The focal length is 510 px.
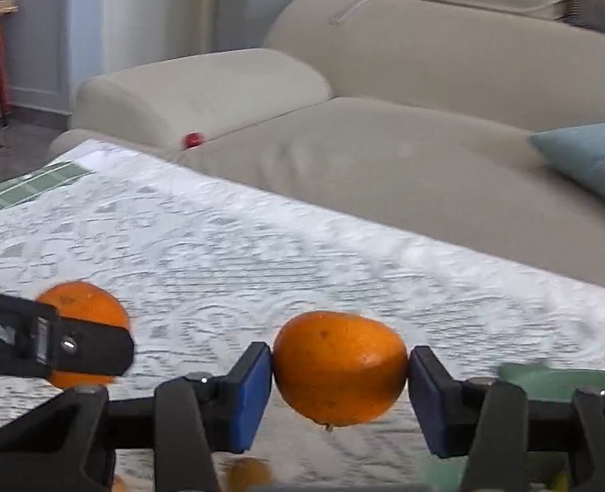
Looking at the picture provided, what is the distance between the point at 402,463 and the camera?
11.26 inches

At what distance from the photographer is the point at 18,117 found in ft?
8.085

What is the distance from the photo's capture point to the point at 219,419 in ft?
0.315

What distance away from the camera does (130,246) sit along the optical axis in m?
0.506

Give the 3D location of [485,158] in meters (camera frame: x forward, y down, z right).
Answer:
(0.772, -0.139, 0.291)

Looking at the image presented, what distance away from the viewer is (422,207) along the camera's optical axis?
632 millimetres

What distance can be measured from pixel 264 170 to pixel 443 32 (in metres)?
0.731

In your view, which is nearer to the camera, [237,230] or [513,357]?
[513,357]

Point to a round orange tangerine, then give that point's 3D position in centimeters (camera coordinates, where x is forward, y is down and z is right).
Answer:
(341,366), at (13.2, 3.2, 1.0)

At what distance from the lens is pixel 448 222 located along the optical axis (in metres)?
0.596

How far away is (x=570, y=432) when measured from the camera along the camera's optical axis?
7.9 centimetres

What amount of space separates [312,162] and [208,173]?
0.507 ft

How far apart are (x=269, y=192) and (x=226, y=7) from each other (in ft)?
8.391

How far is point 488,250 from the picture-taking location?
1.809 ft

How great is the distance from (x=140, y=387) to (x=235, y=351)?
77 millimetres

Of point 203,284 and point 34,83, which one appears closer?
point 203,284

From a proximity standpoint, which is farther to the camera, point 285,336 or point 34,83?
point 34,83

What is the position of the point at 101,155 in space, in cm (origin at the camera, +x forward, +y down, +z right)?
(74.8, -13.9, -31.5)
